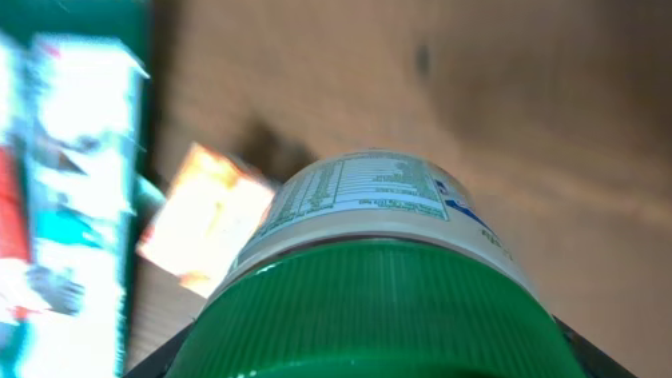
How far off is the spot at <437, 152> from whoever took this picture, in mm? about 283 mm
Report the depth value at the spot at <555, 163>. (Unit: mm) about 268 mm
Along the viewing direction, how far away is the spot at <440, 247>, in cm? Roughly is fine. about 7 cm
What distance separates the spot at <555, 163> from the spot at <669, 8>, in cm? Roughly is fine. about 12 cm
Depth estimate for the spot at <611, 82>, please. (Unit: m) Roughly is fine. about 0.26 m
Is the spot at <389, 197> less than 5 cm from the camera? no
